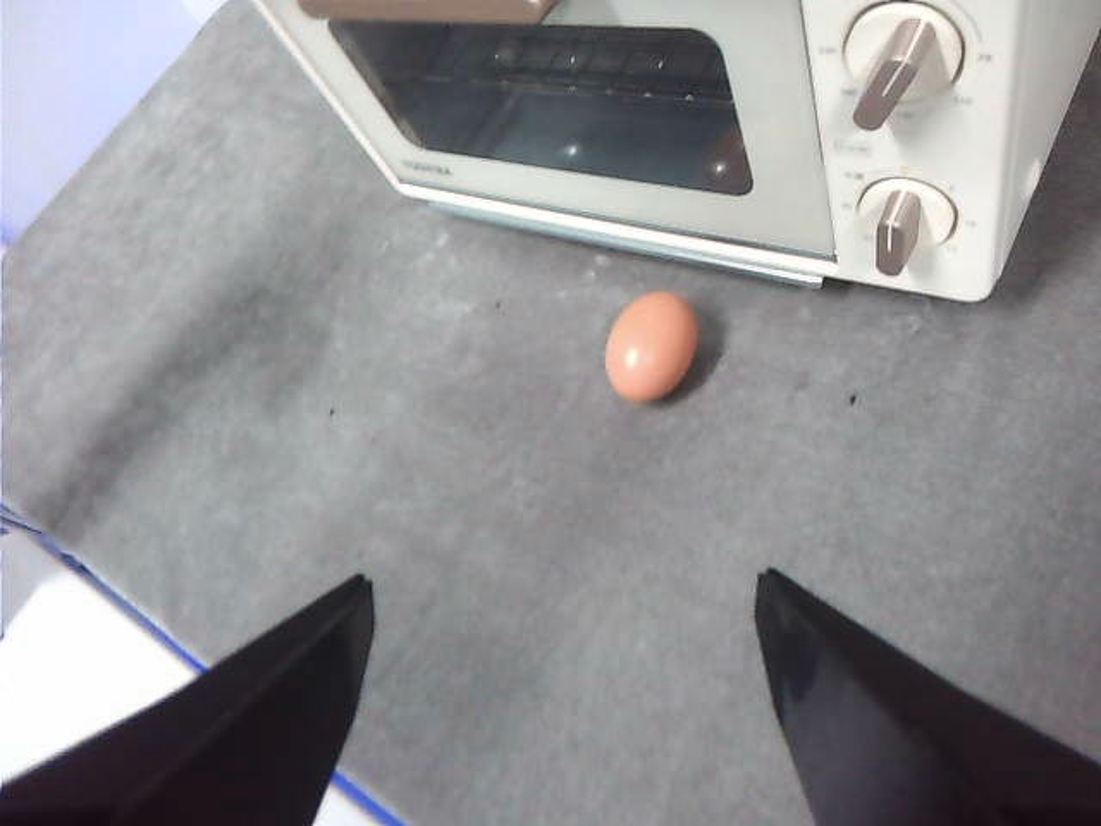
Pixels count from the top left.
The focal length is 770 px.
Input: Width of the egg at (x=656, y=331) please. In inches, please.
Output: Roughly 1.7 inches.
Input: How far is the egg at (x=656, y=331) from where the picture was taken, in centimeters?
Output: I'd say 37.7 centimeters.
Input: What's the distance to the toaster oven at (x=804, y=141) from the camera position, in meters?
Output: Around 0.301 meters.
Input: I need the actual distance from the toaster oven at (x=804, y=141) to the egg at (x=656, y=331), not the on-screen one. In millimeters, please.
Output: They're about 111 millimeters apart.
